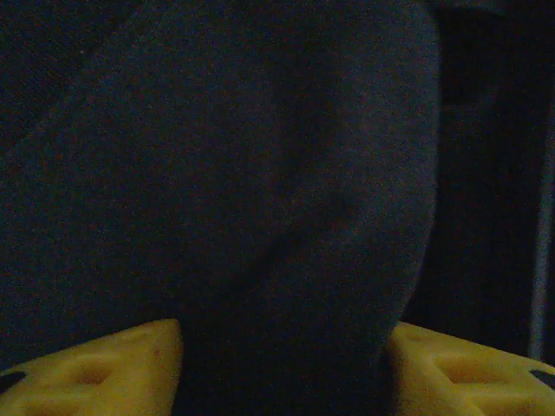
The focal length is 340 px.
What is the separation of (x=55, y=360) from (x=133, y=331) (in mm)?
17

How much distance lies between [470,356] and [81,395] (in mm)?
74

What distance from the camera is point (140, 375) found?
0.219 ft

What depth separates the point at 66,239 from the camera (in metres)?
0.109

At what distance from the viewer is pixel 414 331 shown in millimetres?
80

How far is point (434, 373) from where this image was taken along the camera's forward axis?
0.063m

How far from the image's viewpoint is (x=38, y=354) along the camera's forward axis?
103 millimetres

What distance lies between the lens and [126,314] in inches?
3.98

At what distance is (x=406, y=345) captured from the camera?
0.073 m

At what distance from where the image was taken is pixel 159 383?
7.6 cm

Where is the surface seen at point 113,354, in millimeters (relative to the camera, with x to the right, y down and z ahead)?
(-33, 30, 70)

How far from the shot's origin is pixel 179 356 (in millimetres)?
92

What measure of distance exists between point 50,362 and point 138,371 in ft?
0.057

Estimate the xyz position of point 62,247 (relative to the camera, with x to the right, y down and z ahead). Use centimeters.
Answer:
(-6.8, 1.2, 10.9)

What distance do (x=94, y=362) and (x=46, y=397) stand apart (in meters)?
0.013

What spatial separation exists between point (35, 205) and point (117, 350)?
0.217 ft

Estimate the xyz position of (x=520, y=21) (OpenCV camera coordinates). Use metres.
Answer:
(0.070, -0.053, 0.095)
